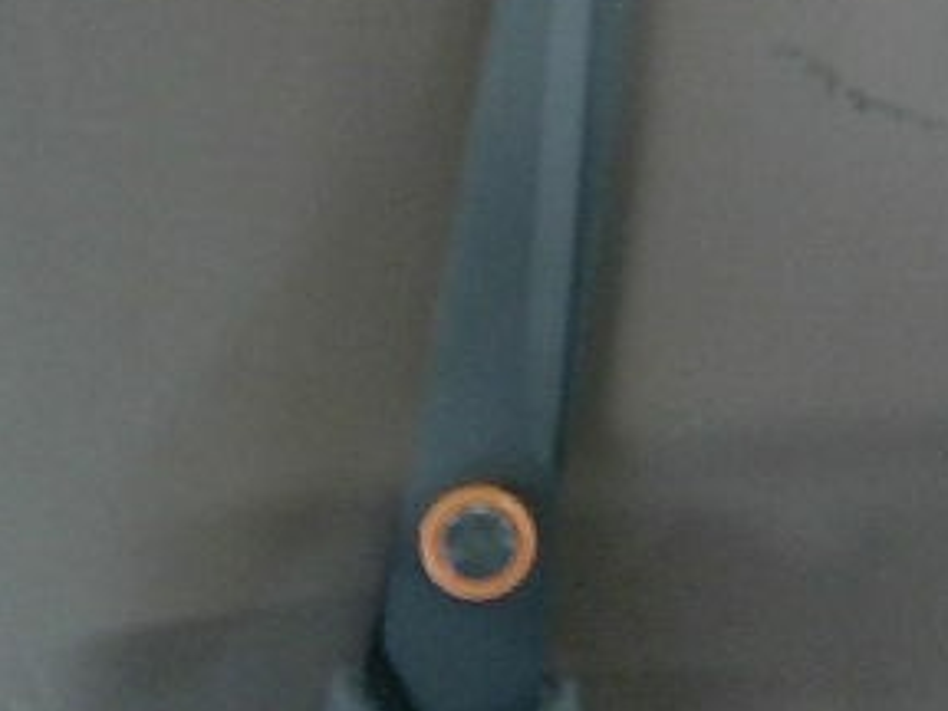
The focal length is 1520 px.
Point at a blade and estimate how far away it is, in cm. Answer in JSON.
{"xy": [469, 659], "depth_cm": 14.4}
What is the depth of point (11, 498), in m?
0.149
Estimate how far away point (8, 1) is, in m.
0.142
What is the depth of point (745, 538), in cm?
14.8
